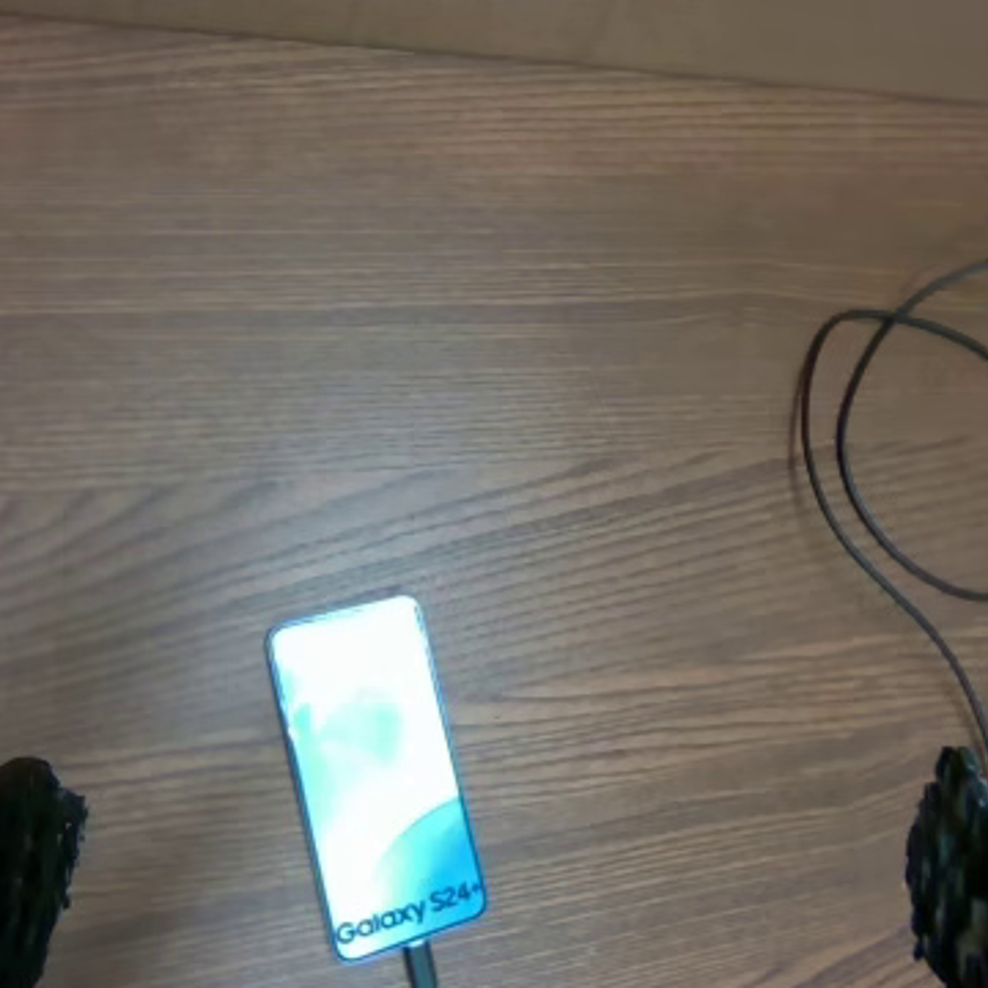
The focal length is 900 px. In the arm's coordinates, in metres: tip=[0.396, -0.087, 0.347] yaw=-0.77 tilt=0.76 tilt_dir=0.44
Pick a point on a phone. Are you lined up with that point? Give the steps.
Phone: pixel (352, 668)
Going straight down, the gripper lands at: (260, 738)
Offset right in the image ≈ 0.040 m
Offset up in the image ≈ 0.033 m
Image right, in the arm's axes = (cos(yaw), sin(yaw)) = (cos(-0.77), sin(-0.77)) = (0.718, -0.696)
Image up, in the arm's axes = (-sin(yaw), cos(yaw)) = (0.696, 0.718)
Move = offset right · image right + offset up · image up = 0.040 · (0.718, -0.696) + 0.033 · (0.696, 0.718) = (0.052, -0.004) m
Target = tip + move = (0.396, -0.087) + (0.052, -0.004) = (0.448, -0.091) m
Distance to move = √(0.052² + (-0.004)²) = 0.052 m
Lined up (within 0.02 m)? 0.052 ≥ 0.02, so no
